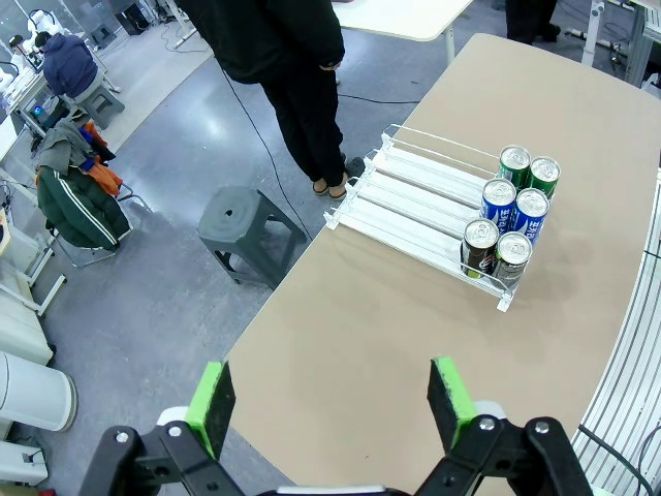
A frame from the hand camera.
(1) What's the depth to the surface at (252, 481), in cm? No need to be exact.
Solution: 133 centimetres
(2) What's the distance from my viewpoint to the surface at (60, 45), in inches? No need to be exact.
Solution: 91 inches
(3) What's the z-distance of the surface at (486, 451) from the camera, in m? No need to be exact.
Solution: 0.09 metres
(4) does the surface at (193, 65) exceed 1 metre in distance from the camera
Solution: yes
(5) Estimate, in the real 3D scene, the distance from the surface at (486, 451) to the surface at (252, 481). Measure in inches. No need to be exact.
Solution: 63 inches
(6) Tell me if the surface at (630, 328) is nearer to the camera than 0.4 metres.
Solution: no
